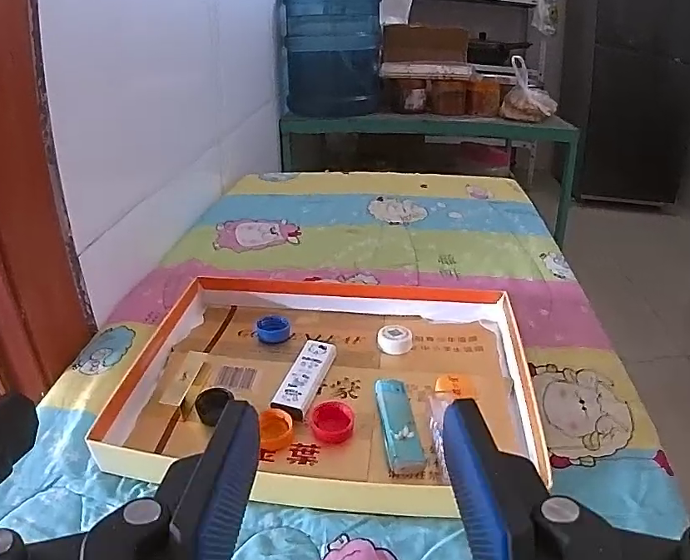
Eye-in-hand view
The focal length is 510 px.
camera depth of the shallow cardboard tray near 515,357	39.1 cm.
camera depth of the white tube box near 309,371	39.0 cm.
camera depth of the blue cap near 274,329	46.4 cm.
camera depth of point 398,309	48.0 cm.
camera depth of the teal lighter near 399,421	34.6 cm.
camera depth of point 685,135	200.0 cm.
